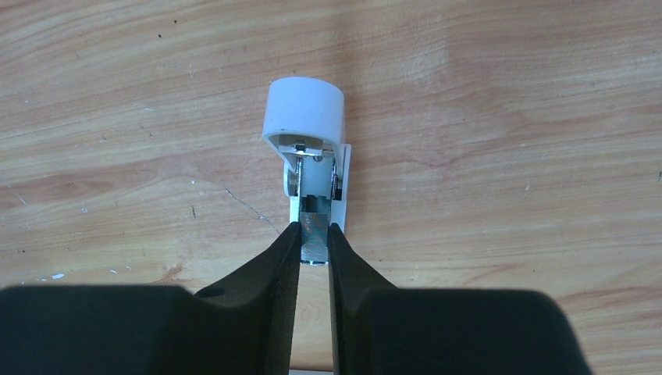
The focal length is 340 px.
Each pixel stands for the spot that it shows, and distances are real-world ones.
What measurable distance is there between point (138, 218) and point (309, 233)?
3.99 inches

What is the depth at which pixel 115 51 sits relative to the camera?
15.5cm

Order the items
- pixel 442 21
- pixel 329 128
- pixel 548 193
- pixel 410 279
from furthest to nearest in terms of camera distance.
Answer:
pixel 410 279 → pixel 548 193 → pixel 442 21 → pixel 329 128

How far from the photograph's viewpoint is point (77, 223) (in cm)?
19.0

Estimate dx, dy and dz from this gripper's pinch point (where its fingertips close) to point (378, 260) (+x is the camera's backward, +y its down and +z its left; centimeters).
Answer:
(-3.0, 2.0, -3.3)

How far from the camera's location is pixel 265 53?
149 millimetres

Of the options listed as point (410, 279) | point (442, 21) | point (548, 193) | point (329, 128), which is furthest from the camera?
point (410, 279)

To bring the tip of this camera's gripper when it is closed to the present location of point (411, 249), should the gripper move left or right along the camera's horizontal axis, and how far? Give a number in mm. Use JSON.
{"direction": "right", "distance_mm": 49}

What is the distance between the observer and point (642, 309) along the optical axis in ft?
0.571

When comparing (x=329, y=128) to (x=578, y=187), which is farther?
(x=578, y=187)

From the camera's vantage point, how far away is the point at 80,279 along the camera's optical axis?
0.204 m

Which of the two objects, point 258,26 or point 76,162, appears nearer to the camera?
point 258,26

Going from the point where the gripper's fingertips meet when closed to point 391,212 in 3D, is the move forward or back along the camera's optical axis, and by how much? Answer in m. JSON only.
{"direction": "forward", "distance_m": 0.020}

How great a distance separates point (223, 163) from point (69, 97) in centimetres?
8.3

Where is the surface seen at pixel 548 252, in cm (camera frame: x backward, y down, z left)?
(-16.9, 3.4, -11.2)

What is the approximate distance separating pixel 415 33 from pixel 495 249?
112mm

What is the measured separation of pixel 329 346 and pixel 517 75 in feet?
0.577

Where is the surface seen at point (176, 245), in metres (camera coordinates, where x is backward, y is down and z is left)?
(-0.189, 0.034, 0.086)

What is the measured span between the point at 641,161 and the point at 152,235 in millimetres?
245

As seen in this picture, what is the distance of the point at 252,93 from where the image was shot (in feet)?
0.511

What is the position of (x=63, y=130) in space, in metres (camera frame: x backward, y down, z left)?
(-0.171, -0.028, 0.136)

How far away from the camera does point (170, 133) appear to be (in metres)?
0.166

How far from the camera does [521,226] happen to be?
0.165 meters

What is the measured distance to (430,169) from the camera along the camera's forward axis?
16.0 cm

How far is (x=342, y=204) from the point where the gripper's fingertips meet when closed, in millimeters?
18

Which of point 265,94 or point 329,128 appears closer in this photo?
point 329,128

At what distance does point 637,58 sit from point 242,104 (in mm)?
169
